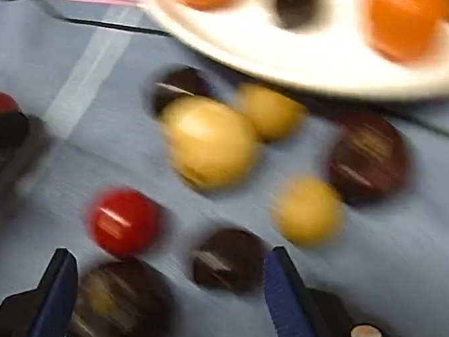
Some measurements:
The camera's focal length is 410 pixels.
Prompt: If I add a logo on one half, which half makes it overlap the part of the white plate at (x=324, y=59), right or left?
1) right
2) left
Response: 1) right

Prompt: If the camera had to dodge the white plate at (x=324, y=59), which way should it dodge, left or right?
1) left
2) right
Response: 1) left

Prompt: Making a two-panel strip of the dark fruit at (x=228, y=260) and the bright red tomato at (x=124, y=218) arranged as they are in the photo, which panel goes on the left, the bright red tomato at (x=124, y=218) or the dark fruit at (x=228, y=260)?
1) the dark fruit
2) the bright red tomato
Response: 2) the bright red tomato

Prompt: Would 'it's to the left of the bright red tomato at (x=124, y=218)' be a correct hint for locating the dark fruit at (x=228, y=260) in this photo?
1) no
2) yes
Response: 1) no

